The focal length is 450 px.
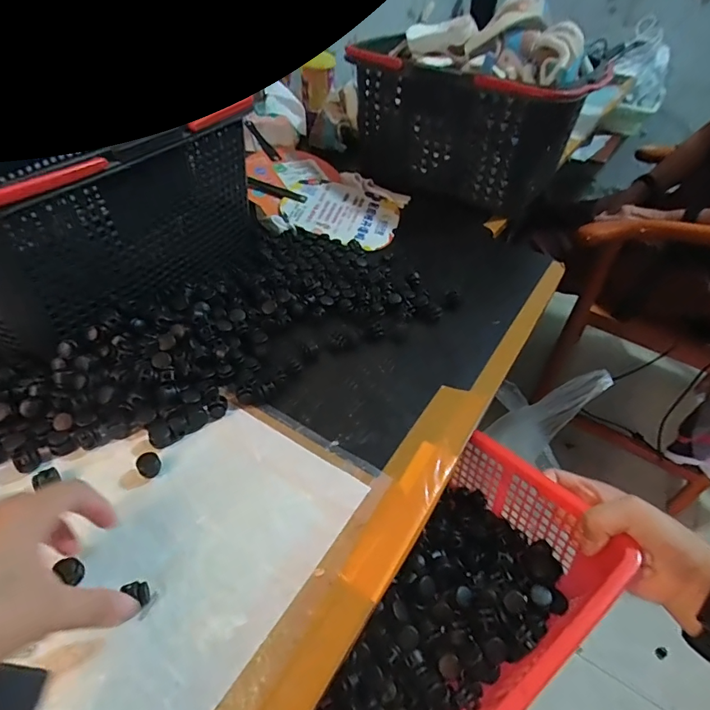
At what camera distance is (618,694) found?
880mm

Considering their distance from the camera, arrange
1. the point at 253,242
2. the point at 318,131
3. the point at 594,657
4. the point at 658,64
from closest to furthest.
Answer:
the point at 253,242, the point at 318,131, the point at 594,657, the point at 658,64

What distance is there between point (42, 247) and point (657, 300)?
3.983ft

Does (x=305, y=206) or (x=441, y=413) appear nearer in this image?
(x=441, y=413)

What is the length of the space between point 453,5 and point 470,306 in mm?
1262

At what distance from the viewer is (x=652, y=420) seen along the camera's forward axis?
1.132 meters

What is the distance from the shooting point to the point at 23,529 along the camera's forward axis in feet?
0.730

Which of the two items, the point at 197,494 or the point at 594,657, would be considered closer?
the point at 197,494

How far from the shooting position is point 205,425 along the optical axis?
0.382 m

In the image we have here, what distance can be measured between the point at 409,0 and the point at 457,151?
871 millimetres

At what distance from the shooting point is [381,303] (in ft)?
1.623

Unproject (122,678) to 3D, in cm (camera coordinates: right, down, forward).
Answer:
(-13.4, 18.6, 25.7)

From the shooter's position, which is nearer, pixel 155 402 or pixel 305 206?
pixel 155 402

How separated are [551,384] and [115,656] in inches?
44.30

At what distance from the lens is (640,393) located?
112.7 cm

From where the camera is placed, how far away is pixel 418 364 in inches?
17.40

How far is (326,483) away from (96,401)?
0.202m

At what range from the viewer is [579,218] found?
1004 millimetres

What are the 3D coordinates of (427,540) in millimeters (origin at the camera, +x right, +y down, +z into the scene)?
(62, 160, 383)

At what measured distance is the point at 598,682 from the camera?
90.0cm

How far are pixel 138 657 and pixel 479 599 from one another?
0.780 feet

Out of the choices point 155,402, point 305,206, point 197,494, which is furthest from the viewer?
point 305,206

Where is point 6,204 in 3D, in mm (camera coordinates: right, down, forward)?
(-241, -104, 309)
